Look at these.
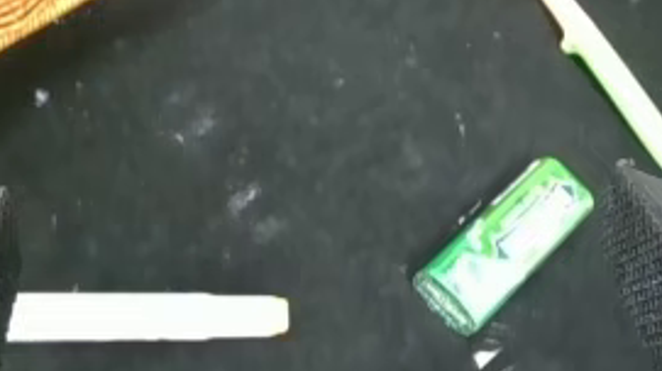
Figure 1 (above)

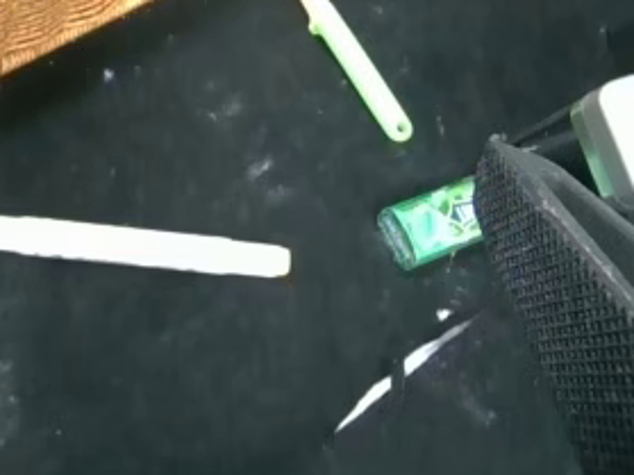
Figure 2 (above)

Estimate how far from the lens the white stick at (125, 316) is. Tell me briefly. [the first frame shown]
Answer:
The camera is separated from the white stick at (125, 316) by 270 millimeters.
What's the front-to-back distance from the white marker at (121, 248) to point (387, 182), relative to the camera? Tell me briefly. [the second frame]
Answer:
The range offset of point (387, 182) beyond the white marker at (121, 248) is 69 millimeters.
